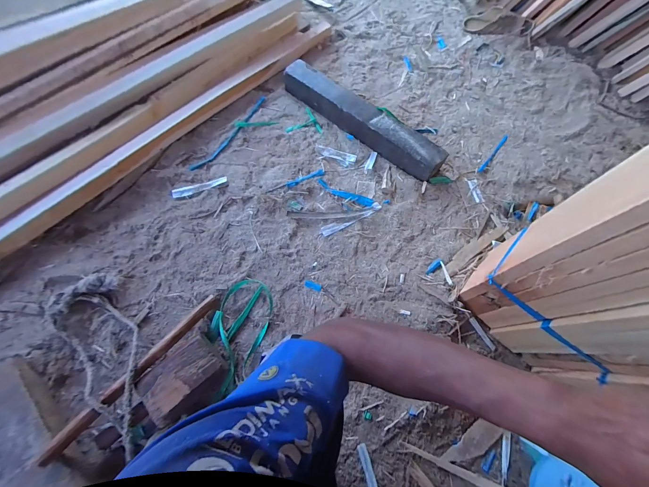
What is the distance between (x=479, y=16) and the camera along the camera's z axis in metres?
1.242

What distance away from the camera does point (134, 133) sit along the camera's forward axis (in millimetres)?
949

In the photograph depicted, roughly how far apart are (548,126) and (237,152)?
1131 millimetres

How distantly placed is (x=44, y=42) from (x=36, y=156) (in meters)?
0.382

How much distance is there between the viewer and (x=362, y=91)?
1149mm

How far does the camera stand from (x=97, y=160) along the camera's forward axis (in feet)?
2.944

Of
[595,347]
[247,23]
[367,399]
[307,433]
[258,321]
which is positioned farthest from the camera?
[247,23]

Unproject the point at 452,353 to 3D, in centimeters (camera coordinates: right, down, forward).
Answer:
(12.6, 10.9, 27.9)

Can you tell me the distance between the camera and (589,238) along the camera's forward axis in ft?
1.293

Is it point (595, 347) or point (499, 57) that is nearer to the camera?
point (595, 347)

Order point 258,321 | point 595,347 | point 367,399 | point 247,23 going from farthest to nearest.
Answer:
point 247,23
point 258,321
point 367,399
point 595,347

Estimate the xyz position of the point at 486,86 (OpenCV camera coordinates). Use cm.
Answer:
(65.2, -63.1, 114.8)

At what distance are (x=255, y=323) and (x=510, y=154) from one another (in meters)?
1.031

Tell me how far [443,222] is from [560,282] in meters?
0.438

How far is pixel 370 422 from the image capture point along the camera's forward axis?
687mm

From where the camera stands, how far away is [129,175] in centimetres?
93.9

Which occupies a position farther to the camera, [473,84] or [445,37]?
[445,37]

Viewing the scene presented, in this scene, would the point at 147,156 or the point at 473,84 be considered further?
the point at 473,84

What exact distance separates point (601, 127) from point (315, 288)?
1.178m

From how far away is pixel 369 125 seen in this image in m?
0.954

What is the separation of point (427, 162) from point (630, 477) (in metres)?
0.821

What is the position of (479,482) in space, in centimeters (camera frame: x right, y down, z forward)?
(36.0, 55.7, 66.2)

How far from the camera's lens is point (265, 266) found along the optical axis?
2.810ft
